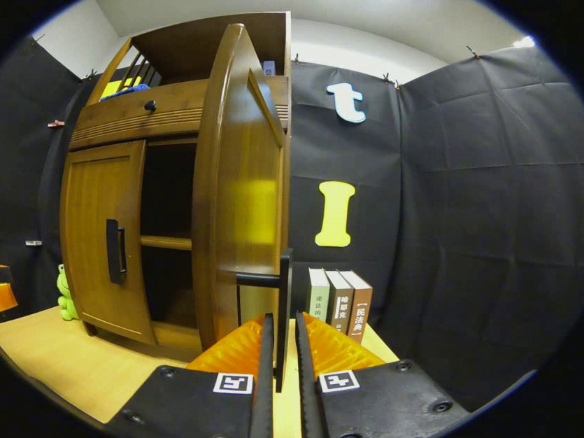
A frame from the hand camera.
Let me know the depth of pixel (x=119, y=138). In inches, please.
13.6 in
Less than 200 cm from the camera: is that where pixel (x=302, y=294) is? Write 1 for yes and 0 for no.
1
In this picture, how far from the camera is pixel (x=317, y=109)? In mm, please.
904 mm
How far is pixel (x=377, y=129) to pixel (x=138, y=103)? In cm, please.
98.9 cm
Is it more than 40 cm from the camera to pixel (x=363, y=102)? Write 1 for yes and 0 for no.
1
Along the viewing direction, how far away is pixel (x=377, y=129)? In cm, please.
94.8 cm
